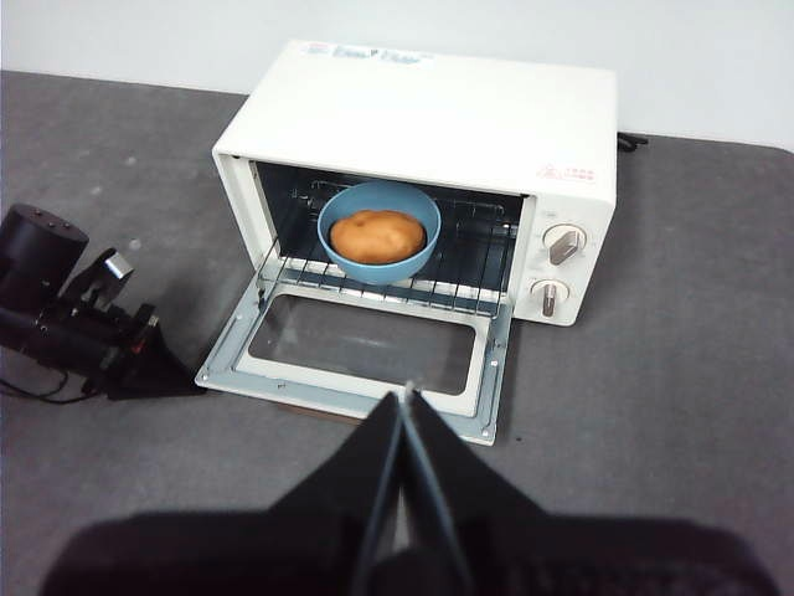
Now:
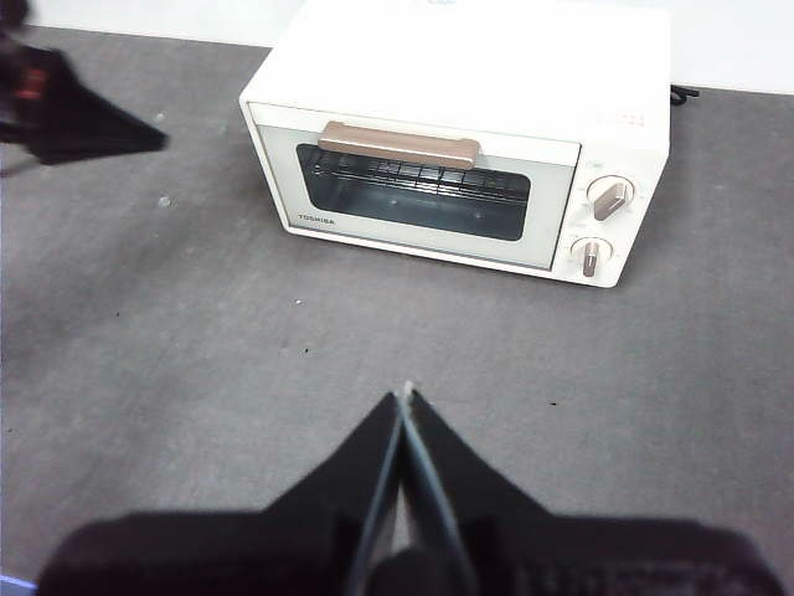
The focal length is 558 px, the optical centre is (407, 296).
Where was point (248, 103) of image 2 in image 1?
[221, 155]
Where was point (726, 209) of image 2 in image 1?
[675, 249]
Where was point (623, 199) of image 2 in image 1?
[576, 245]
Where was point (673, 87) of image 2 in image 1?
[623, 136]
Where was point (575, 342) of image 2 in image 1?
[537, 378]
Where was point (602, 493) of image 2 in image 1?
hidden
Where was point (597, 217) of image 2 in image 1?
[553, 262]
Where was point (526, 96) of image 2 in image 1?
[484, 149]
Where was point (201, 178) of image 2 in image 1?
[172, 221]
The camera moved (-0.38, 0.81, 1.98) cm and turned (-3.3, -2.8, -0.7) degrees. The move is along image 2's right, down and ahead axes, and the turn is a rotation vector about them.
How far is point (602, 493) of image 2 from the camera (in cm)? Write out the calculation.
In image 1: hidden, so can't triangulate
Depth: about 47.5 cm
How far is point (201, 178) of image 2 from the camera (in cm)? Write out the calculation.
In image 1: (172, 221)
Lens distortion: small
Corrected for the turn = (172, 221) rotated by (3.3, 2.8, 0.7) degrees = (203, 187)
Disparity in y = 187 - 178 = 9 px, too small to triangulate
Depth: about 71.5 cm
